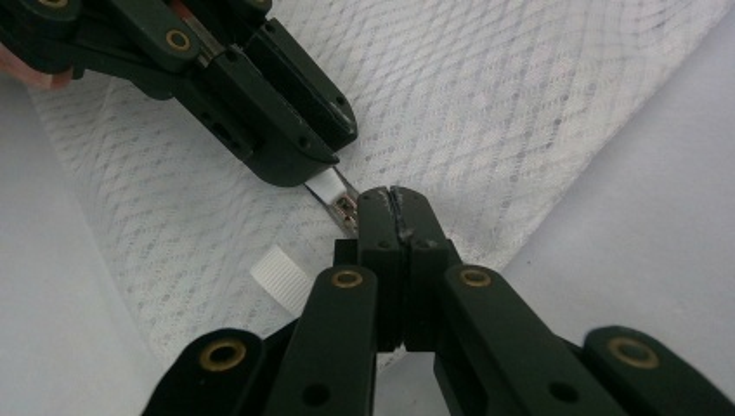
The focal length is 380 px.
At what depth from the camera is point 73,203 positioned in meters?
0.150

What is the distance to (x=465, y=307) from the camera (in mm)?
61

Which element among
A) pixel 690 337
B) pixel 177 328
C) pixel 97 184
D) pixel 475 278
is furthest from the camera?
pixel 97 184

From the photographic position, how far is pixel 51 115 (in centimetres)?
16.7

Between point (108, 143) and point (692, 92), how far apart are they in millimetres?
209

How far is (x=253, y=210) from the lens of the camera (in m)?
0.130

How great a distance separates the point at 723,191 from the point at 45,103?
0.836ft

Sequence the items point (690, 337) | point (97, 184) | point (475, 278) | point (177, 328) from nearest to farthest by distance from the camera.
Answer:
point (475, 278), point (690, 337), point (177, 328), point (97, 184)

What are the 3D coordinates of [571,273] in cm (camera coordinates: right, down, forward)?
(5.6, 1.8, 10.2)

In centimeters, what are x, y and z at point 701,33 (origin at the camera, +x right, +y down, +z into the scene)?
(10.5, -5.5, 11.8)

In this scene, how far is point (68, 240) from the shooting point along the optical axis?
14.4cm

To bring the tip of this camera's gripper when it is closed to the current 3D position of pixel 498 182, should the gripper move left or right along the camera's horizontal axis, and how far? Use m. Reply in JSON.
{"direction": "right", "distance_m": 0.031}

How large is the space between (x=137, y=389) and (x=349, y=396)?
106 millimetres

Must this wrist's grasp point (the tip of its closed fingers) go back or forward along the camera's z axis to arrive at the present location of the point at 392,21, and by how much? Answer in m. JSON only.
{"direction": "forward", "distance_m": 0.035}

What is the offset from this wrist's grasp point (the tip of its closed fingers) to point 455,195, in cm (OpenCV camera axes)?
(1.8, -1.0, 0.3)

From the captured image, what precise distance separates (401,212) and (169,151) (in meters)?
0.108

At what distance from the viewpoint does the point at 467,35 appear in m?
0.137

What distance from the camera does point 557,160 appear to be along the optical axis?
113 millimetres

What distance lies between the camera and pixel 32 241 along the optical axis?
147 millimetres

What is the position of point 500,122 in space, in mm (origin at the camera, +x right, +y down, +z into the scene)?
(43, -28, 122)

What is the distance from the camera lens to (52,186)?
6.13 inches

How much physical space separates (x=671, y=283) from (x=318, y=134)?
10.6cm

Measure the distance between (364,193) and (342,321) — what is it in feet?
0.146

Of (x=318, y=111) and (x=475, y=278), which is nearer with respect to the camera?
(x=475, y=278)

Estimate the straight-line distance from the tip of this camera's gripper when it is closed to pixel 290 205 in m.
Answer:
0.038

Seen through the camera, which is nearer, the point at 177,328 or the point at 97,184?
the point at 177,328

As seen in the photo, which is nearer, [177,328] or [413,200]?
[413,200]
